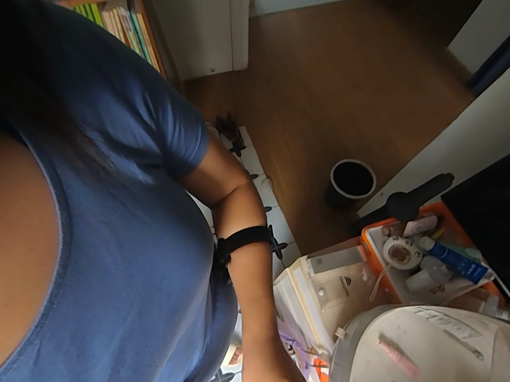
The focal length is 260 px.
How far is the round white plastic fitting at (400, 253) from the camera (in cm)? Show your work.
Edge pixels: (382, 253), (422, 253)
Actual size ≈ 9.4 cm
Apparent size = 422 - 382 = 40 px
Distance from the camera = focal length * actual size / apparent size = 260 * 9.4 / 40 = 61.1 cm
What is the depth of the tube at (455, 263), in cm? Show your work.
Edge pixels: (418, 242), (491, 279)
Actual size ≈ 18.4 cm
Apparent size = sqrt((491 - 418)^2 + (279 - 242)^2) = 82 px
Distance from the camera = focal length * actual size / apparent size = 260 * 18.4 / 82 = 58.3 cm
